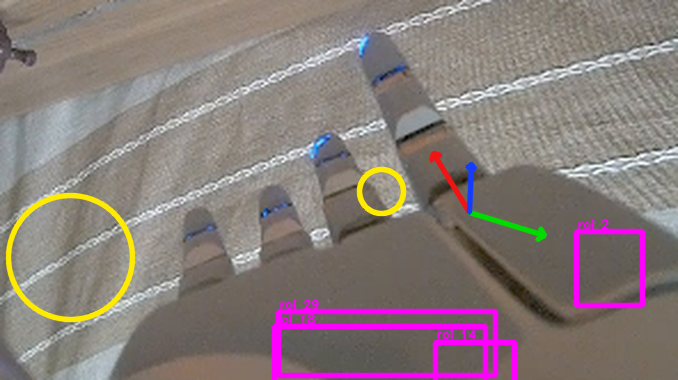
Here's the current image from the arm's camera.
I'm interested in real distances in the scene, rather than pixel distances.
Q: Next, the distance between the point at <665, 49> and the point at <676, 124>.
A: approx. 80 mm
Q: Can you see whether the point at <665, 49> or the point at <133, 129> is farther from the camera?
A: the point at <133, 129>
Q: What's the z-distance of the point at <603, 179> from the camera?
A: approx. 649 mm
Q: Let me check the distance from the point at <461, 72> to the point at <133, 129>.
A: approx. 489 mm
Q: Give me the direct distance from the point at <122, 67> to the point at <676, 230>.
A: approx. 717 mm
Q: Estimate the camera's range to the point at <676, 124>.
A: approx. 635 mm
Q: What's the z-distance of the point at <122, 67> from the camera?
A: approx. 690 mm
